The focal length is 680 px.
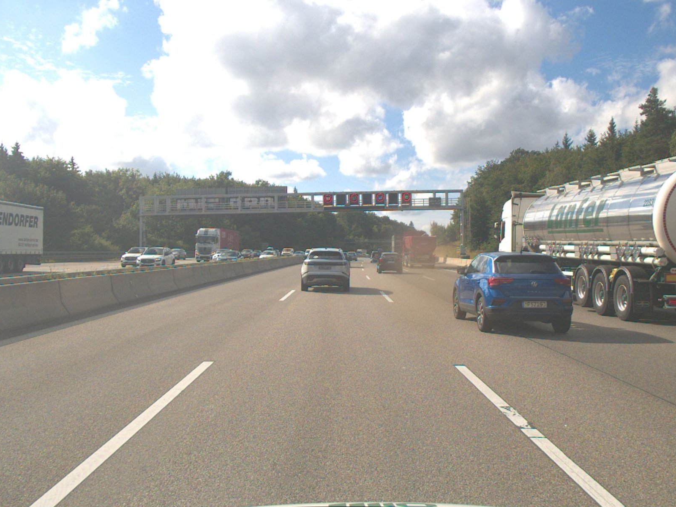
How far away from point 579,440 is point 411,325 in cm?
893

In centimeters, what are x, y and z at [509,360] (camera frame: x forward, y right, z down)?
(989, 249, 148)

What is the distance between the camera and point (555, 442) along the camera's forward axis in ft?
18.3

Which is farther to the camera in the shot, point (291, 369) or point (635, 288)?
point (635, 288)

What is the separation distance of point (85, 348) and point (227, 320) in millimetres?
4880

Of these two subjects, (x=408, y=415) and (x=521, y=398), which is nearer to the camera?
(x=408, y=415)

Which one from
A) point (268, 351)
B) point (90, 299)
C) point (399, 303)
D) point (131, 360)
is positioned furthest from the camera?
point (399, 303)

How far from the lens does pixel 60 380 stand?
813 cm

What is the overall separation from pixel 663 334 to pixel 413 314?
19.5ft

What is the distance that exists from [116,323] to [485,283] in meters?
7.74

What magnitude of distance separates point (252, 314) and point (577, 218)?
973cm

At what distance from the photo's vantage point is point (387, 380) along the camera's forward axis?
8336 millimetres

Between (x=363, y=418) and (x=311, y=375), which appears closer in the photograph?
(x=363, y=418)

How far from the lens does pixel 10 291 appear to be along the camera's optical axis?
42.7 ft

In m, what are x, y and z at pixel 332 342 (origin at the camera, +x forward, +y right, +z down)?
(11.70, -0.09, 1.46)

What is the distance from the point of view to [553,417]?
640 centimetres

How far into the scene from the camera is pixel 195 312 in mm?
16948

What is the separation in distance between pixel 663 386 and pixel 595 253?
10.9 meters

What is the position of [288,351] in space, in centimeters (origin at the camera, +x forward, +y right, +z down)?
(1070, -77, 146)

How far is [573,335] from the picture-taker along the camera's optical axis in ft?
42.6

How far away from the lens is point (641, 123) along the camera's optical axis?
7321 cm

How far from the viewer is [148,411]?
654cm

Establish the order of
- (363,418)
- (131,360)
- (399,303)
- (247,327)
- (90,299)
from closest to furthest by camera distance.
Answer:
1. (363,418)
2. (131,360)
3. (247,327)
4. (90,299)
5. (399,303)
